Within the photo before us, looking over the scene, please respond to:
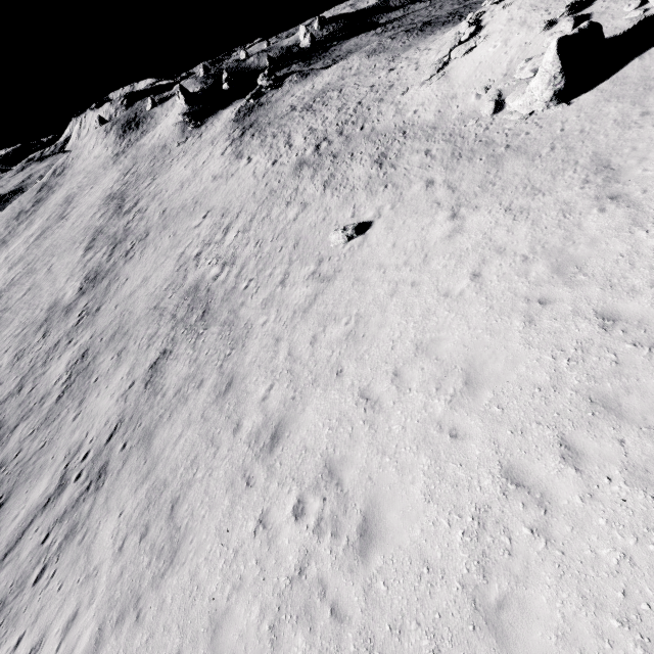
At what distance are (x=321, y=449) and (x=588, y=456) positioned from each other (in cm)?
582

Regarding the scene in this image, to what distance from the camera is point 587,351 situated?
6.87 metres

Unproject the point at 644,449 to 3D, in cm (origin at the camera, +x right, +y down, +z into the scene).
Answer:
(517, 199, 533)

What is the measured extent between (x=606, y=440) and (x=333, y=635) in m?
6.00

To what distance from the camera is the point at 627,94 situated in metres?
11.9

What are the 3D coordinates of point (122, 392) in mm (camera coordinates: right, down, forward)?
(-10818, 3480, 17266)

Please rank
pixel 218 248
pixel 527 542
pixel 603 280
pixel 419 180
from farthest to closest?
pixel 218 248, pixel 419 180, pixel 603 280, pixel 527 542

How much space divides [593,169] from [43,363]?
3215cm

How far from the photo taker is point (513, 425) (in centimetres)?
668

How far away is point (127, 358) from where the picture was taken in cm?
1942

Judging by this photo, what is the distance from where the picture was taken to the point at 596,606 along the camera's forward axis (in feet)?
14.8

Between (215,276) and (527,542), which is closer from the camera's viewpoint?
(527,542)

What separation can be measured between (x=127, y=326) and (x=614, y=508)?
2487cm

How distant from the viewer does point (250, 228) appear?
75.3ft

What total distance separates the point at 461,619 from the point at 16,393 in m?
27.7

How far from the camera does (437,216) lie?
13.6m

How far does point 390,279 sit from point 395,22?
85.6 meters

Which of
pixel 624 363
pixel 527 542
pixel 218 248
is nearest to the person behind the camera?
pixel 527 542

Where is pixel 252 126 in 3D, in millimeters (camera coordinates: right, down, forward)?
(-9084, -24620, 40094)

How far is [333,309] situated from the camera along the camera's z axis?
1313 cm

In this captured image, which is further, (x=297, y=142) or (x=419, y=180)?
(x=297, y=142)

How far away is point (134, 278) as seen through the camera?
2627 cm

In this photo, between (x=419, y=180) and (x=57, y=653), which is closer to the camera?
(x=57, y=653)
